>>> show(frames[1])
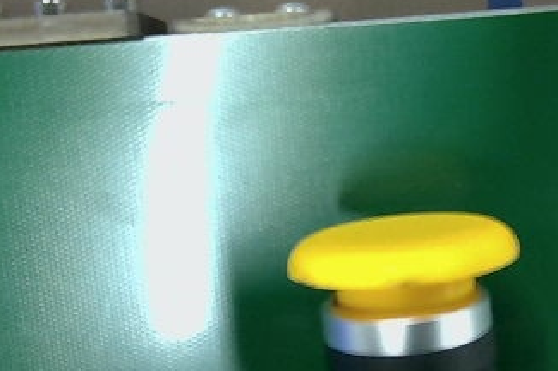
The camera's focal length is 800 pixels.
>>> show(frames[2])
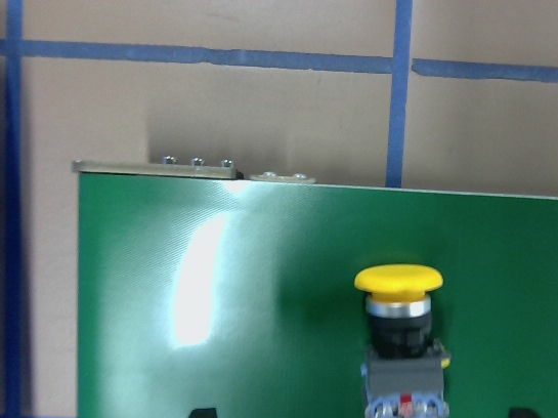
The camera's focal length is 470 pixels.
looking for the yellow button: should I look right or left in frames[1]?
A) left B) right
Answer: B) right
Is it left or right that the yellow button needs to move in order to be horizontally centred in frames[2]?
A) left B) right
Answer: A) left
